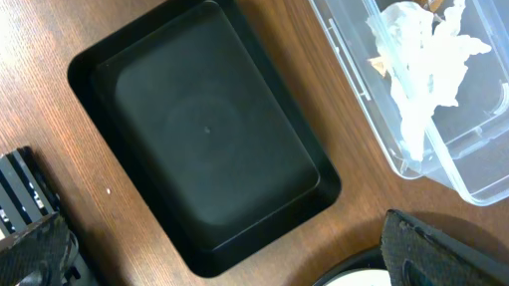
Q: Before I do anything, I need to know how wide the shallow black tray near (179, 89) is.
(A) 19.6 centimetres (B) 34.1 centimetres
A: (A)
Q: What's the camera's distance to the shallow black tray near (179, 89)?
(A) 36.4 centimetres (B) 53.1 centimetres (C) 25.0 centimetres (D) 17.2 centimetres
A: (A)
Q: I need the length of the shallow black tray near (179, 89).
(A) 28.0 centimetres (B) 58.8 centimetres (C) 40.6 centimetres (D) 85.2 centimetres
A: (A)
